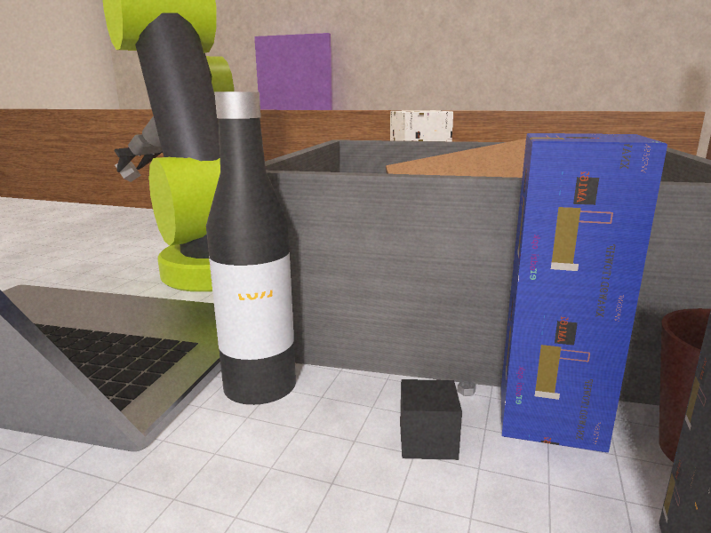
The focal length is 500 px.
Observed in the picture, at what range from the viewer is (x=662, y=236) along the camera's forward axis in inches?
13.75

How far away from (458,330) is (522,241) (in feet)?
0.399

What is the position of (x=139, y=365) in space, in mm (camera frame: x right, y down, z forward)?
(-183, 84, 425)

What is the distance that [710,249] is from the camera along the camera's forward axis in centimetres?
34.5

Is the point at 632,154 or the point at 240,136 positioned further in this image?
the point at 240,136

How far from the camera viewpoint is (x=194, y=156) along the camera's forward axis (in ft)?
1.998

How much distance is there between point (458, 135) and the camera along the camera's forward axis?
108.2 cm

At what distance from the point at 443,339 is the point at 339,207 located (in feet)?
0.450

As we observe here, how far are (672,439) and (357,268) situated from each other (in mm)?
246

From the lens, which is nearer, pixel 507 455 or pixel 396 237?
pixel 507 455

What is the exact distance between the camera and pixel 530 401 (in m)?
0.339

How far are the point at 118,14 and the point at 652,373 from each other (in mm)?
683

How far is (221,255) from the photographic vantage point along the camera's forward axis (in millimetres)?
356

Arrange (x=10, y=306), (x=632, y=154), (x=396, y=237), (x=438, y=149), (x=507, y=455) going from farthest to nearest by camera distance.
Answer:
(x=438, y=149)
(x=396, y=237)
(x=507, y=455)
(x=632, y=154)
(x=10, y=306)

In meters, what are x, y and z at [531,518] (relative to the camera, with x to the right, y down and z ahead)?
(0.100, 0.143, 0.286)

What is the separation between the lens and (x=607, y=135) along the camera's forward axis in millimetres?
322

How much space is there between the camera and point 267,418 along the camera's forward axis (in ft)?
1.232

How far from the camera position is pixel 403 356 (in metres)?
0.426

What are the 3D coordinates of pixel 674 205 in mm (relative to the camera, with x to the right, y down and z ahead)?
(216, -41, 341)

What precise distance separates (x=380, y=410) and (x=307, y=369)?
8.7cm

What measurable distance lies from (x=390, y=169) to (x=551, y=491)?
1.175ft

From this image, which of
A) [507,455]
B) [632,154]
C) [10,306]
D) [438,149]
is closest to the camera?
[10,306]

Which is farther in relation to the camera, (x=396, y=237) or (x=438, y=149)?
(x=438, y=149)
